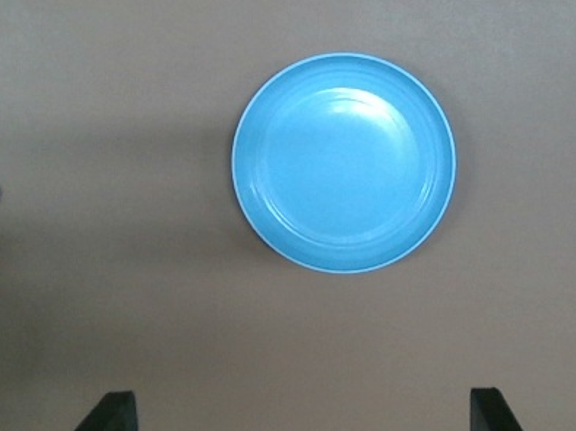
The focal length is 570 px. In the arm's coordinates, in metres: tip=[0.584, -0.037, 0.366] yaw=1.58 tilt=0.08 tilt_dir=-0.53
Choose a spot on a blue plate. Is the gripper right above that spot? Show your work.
Blue plate: pixel (344, 164)
Where the gripper would land: (343, 182)
Gap right in the picture ≈ 0.001 m
Gap up in the picture ≈ 0.016 m
Picture right, in the arm's axes = (cos(yaw), sin(yaw)) = (cos(1.58), sin(1.58)) = (-0.009, 1.000)
Picture up, in the arm's axes = (-sin(yaw), cos(yaw)) = (-1.000, -0.009)
Move = gap right · picture right + gap up · picture up = 0.001 · (-0.009, 1.000) + 0.016 · (-1.000, -0.009) = (-0.016, 0.001) m
New position = tip + move = (0.584, -0.037) + (-0.016, 0.001) = (0.568, -0.036) m
Length of the move = √((-0.016)² + 0.001²) = 0.016 m
Lined up (within 0.02 m)? 0.016 < 0.02, so yes
